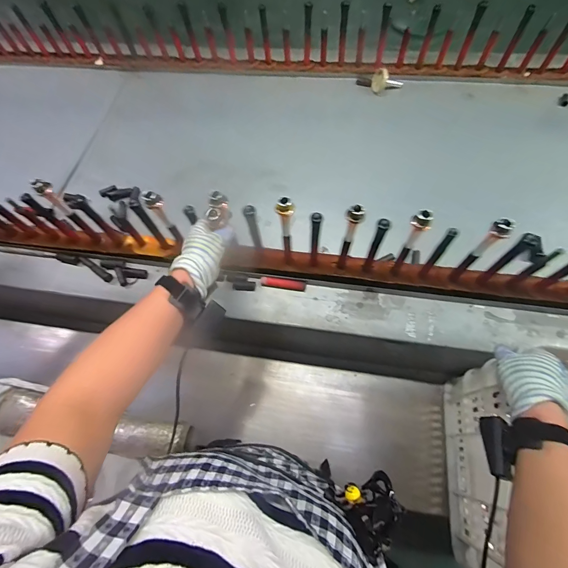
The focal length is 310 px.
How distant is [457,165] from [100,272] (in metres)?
0.84

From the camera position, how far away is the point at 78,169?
0.83 metres

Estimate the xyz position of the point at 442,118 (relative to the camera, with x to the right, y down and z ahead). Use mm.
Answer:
(420, -438, 831)

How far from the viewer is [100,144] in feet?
2.81

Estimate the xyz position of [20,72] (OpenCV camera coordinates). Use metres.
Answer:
(-0.893, -0.717, 1.065)

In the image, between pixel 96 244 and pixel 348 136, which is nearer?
pixel 96 244

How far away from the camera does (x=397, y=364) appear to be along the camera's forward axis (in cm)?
68.3

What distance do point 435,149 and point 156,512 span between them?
88.0 centimetres

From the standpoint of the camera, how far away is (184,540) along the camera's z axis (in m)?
0.21

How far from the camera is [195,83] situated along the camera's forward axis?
814 mm

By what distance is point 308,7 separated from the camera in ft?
2.63

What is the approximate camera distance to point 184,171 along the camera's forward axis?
772 millimetres

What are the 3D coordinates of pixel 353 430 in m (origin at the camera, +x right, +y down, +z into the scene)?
(0.153, 0.325, 0.696)

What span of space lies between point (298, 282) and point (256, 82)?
21.67 inches

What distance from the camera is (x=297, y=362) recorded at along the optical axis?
731 millimetres

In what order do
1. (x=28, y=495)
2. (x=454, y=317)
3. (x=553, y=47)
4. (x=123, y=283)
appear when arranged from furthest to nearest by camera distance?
(x=553, y=47)
(x=123, y=283)
(x=454, y=317)
(x=28, y=495)

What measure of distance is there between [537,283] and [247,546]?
644mm

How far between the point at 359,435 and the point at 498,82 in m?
1.04

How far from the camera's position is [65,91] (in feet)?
3.39

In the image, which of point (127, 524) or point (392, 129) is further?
point (392, 129)

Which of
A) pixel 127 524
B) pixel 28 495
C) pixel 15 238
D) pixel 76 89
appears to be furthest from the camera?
pixel 76 89

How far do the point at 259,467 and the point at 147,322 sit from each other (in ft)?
0.72
